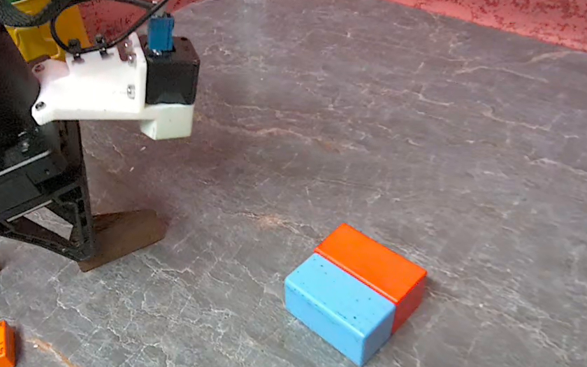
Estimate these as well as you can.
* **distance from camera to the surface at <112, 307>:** 297 millimetres
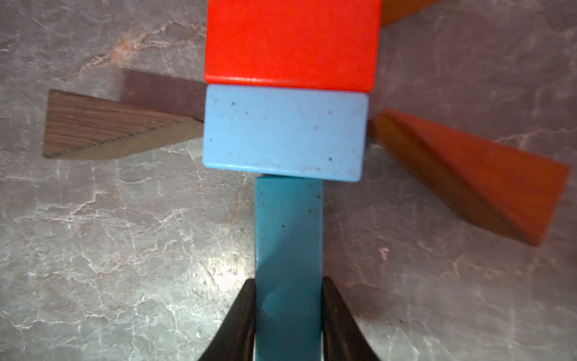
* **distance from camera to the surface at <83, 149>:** 81 millimetres
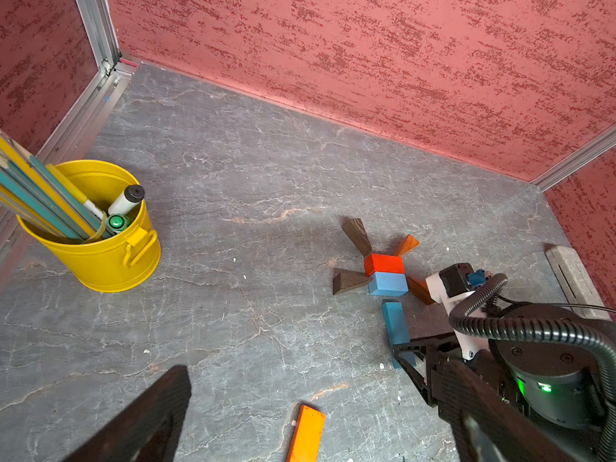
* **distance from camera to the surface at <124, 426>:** 69 millimetres
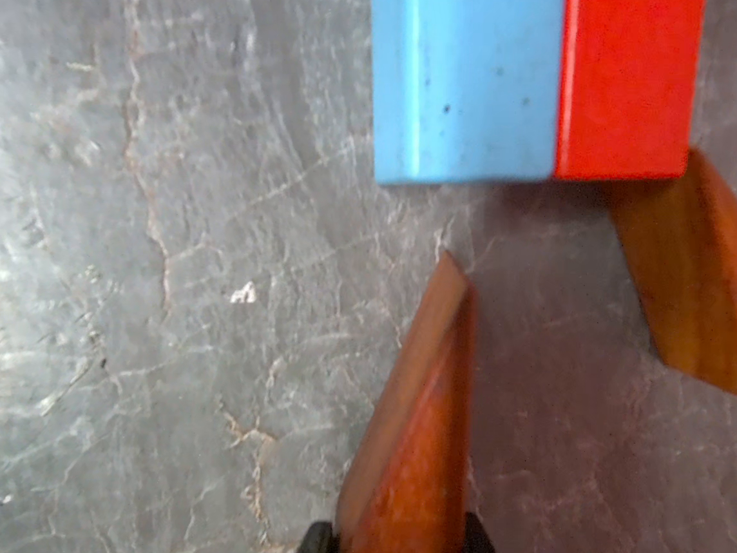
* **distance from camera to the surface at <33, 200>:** 89 millimetres
